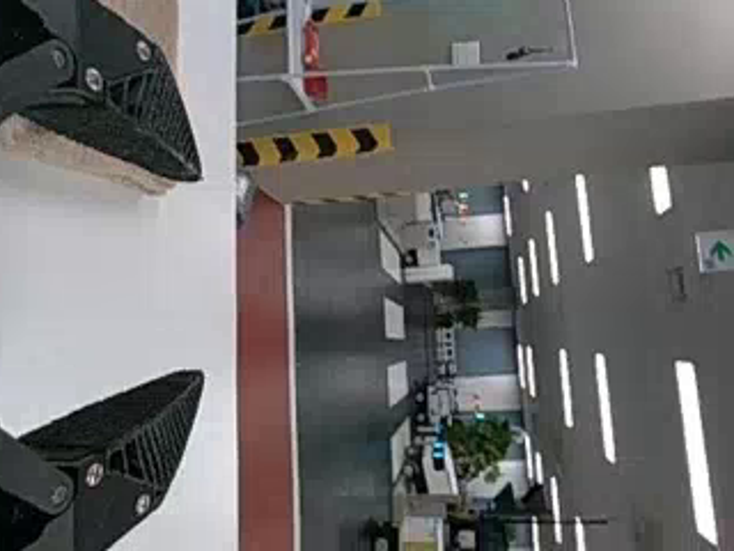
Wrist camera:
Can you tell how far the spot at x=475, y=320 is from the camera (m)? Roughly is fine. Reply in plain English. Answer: I'd estimate 12.3 meters.
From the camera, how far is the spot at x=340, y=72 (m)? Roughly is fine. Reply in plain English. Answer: Maybe 1.9 meters.
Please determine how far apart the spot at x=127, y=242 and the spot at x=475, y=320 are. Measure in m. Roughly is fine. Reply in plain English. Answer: About 12.3 meters, straight-line.
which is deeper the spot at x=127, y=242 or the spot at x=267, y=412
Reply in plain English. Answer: The spot at x=267, y=412, I'd say.
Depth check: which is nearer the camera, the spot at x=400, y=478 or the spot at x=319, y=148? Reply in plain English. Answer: Pretty sure it's the spot at x=319, y=148.
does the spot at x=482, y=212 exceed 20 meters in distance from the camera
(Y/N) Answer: N
